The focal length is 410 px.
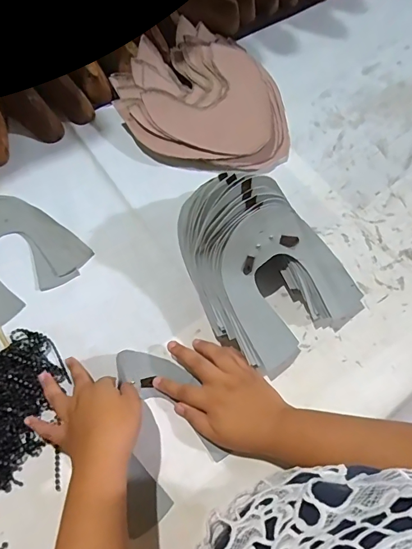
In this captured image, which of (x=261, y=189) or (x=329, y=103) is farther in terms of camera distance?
(x=329, y=103)

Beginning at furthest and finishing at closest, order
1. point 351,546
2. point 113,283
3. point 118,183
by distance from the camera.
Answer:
1. point 118,183
2. point 113,283
3. point 351,546

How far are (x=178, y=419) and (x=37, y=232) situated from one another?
30.2cm

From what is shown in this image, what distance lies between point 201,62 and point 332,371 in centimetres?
47.2

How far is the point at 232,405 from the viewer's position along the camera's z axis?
1.349 ft

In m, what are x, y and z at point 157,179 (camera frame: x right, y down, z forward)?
(-0.068, -0.133, 0.572)

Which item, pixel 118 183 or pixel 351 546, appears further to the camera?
pixel 118 183

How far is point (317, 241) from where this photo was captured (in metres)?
0.48

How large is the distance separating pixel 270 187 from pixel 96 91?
1.157ft

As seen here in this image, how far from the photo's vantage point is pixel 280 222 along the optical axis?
45.2 centimetres

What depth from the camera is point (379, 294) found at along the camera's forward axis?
510 millimetres

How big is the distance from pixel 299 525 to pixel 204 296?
0.865ft

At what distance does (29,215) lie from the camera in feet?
1.79

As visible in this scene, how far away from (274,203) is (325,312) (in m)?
0.14

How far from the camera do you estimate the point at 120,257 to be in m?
0.53

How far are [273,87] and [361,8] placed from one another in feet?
1.07

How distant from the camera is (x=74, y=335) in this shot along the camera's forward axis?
48.7 centimetres

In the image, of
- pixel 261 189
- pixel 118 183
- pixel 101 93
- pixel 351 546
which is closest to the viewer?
pixel 351 546

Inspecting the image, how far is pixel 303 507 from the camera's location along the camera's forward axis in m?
0.24

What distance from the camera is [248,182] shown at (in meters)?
0.42

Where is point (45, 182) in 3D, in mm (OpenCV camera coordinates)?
(-225, -129, 569)

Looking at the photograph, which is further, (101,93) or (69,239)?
(101,93)

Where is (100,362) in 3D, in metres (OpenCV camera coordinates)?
(-0.122, 0.102, 0.471)
